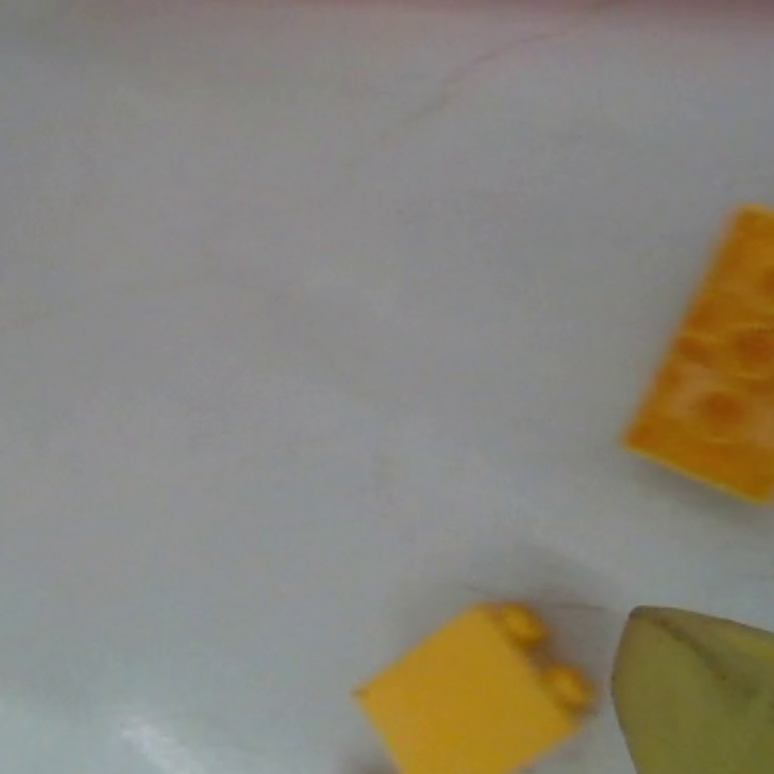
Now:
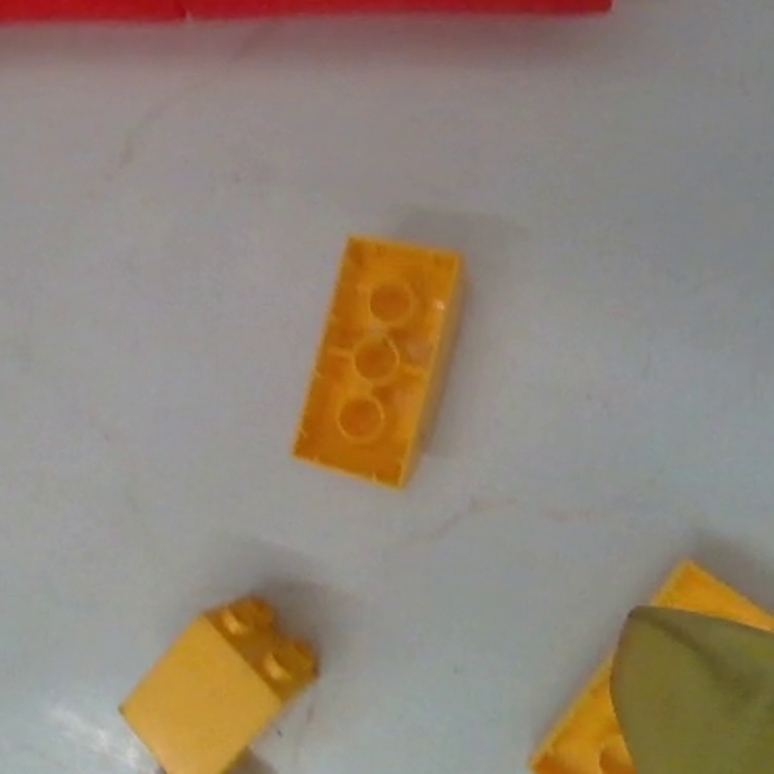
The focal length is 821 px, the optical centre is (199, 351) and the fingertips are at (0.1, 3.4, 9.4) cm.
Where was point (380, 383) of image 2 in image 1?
[755, 379]
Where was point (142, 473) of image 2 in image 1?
[401, 443]
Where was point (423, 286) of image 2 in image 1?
out of view
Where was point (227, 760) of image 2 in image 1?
out of view
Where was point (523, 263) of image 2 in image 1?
out of view
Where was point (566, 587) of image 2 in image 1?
out of view
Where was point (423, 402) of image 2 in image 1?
out of view
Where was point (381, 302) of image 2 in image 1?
[772, 286]
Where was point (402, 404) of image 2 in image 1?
out of view
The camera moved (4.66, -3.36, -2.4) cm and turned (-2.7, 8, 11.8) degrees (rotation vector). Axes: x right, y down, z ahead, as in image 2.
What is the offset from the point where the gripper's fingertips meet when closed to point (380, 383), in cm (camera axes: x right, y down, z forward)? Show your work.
Same point in image 1: (755, 379)
Lens distortion: small
Without the rotation = (755, 379) rotated by (2.7, -8, -11.8) degrees = (594, 245)
Disparity in x = 594 - 380 = 214 px
Pixels from centre = 594 - 199 = 395 px
Depth = (focal length * move right - pixels from centre * move ahead) / disparity = (821 * 4.66 - 395 * (-2.4)) / 214 = (3825.86 - (-948)) / 214 = 4773.86 / 214 = 22.3 cm
Right of the camera = (x - centre x) * depth / focal length = (380 - 199) * 22.3 / 821 = 4.9 cm
Down from the camera = (y - centre y) * depth / focal length = (383 - 351) * 22.3 / 821 = 0.9 cm
From the fingertips = (right, down, depth) - fingertips = (4.9, 0.9, 22.3) - (0.1, 3.4, 9.4) = (4.8, -2.5, 12.9) cm
Is that point where the fingertips would close? no
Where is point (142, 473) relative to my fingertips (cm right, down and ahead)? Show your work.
Same point in image 1: (401, 443)
Lens distortion: small
Without the rotation = (401, 443) rotated by (2.7, -8, -11.8) degrees = (293, 372)
Disparity in x = 293 - 142 = 151 px
Pixels from centre = 293 - 199 = 94 px
Depth = (focal length * move right - pixels from centre * move ahead) / disparity = (821 * 4.66 - 94 * (-2.4)) / 151 = (3825.86 - (-225.6)) / 151 = 4051.46 / 151 = 26.8 cm
Right of the camera = (x - centre x) * depth / focal length = (142 - 199) * 26.8 / 821 = -1.9 cm
Down from the camera = (y - centre y) * depth / focal length = (473 - 351) * 26.8 / 821 = 4.0 cm
From the fingertips = (right, down, depth) - fingertips = (-1.9, 4.0, 26.8) - (0.1, 3.4, 9.4) = (-2.0, 0.6, 17.4) cm
Is that point where the fingertips would close? no
